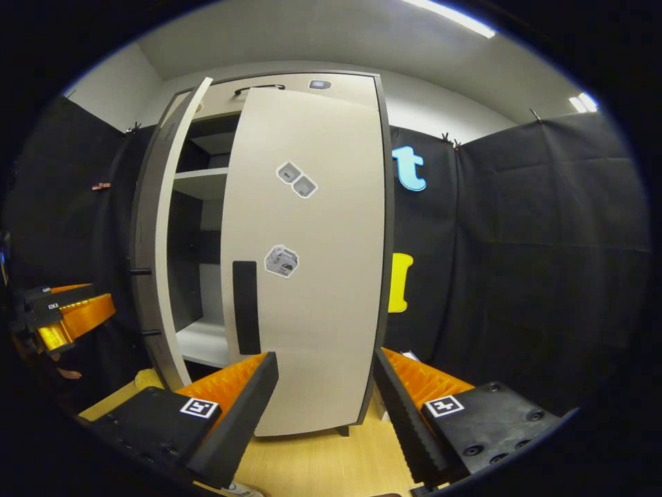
Q: is the point at column 402, row 192 behind the point at column 389, row 137 depth-wise
A: Yep
Q: How far apart are the point at column 181, row 275 and the shelf located at column 201, row 183 in real space, point to point? (Use 'n/a' if it's out of view.)
A: Looks like 289 mm.
Q: Along the viewing direction, how far away is the point at column 296, row 206?
A: Roughly 321 mm from the viewpoint.
